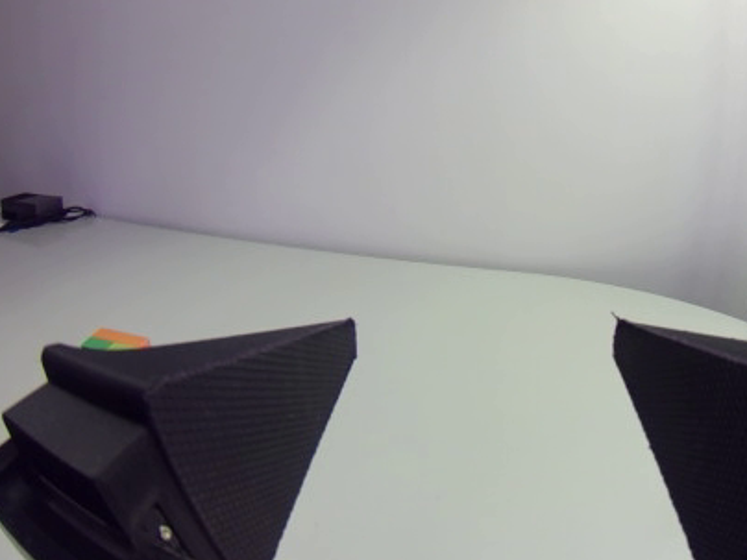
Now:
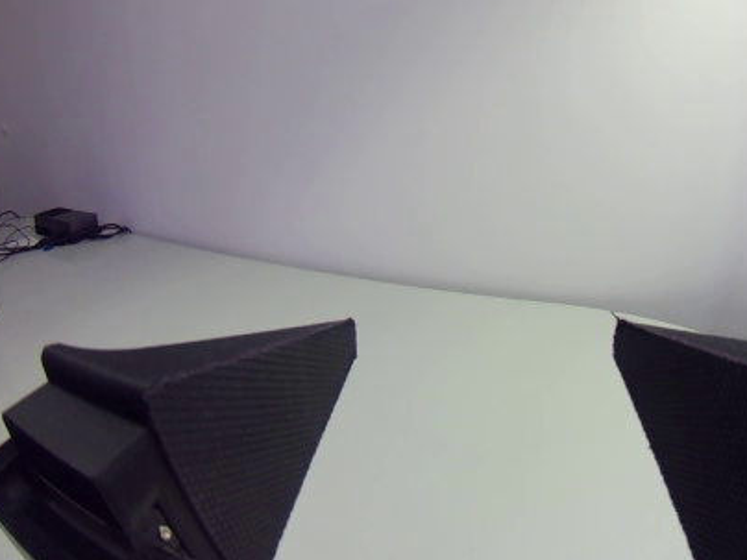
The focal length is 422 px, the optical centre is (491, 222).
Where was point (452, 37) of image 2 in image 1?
[417, 13]
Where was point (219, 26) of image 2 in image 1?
[191, 6]
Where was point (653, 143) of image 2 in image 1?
[615, 113]
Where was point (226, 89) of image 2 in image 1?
[196, 67]
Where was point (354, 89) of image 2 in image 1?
[321, 64]
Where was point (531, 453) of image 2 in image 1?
[503, 402]
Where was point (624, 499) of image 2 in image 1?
[605, 444]
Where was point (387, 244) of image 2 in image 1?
[352, 218]
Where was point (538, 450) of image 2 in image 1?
[511, 398]
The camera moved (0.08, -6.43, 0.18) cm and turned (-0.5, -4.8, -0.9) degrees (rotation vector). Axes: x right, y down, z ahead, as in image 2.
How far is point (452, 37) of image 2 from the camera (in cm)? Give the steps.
Same point in image 1: (417, 13)
Lens distortion: too large to triangulate
Depth by eye ≈ 72.1 cm
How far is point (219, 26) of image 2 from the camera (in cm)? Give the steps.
Same point in image 1: (191, 6)
Lens distortion: too large to triangulate
Depth by eye ≈ 72.0 cm
